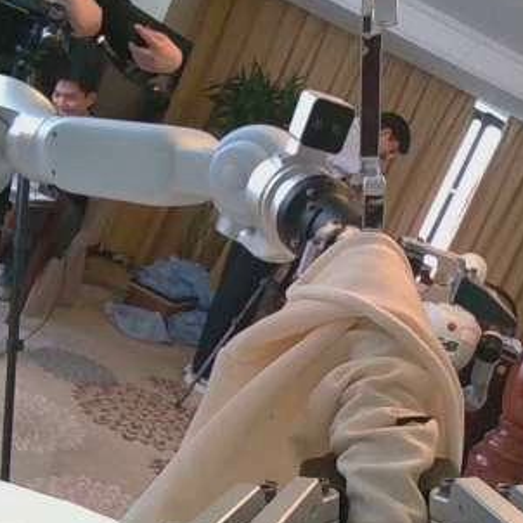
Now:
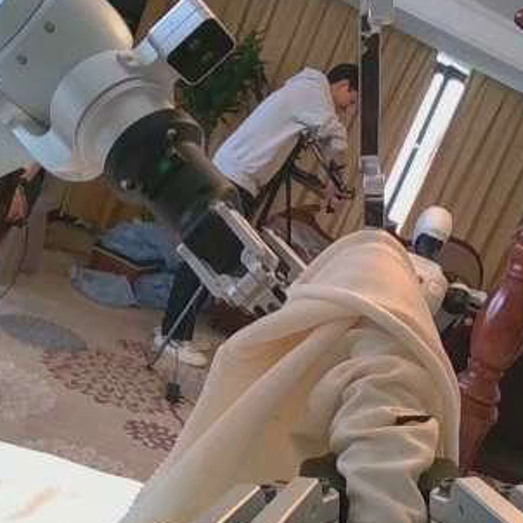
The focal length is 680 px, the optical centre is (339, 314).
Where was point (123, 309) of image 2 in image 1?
[156, 345]
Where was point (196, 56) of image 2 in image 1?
moved
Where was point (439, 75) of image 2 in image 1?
[476, 121]
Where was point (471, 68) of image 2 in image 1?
[510, 115]
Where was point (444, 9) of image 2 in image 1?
[483, 58]
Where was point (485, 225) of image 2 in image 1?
[520, 273]
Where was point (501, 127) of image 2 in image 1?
out of view
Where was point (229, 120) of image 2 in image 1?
hidden
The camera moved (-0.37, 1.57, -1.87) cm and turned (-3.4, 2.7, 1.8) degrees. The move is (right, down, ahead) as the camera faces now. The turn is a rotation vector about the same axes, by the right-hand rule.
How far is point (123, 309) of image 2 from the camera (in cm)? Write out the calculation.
In image 1: (156, 345)
Lens distortion: small
Corrected for the turn = (156, 345) rotated by (3.4, -2.7, -1.8) degrees = (122, 311)
Disparity in y = 311 - 309 = 2 px, too small to triangulate
Depth by eye ≈ 371.0 cm
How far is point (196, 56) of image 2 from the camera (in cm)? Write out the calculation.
In image 1: it moved, so can't triangulate
Depth by eye ≈ 43.6 cm
